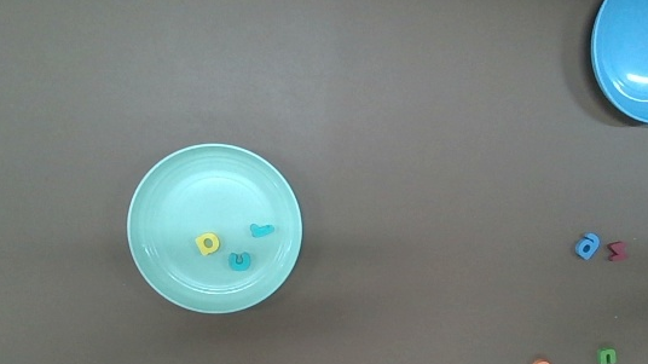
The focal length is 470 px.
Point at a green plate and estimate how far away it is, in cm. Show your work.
Pixel: (220, 190)
Opposite edges: (127, 228), (301, 228)
Size in the image = 301 - 127 = 174 px
Real size ~ 19.7 cm
Depth = focal length * real size / size in the image = 470 * 19.7 / 174 = 53.2 cm
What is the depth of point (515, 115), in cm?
58.4
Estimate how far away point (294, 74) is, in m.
0.546
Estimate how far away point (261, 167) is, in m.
0.539
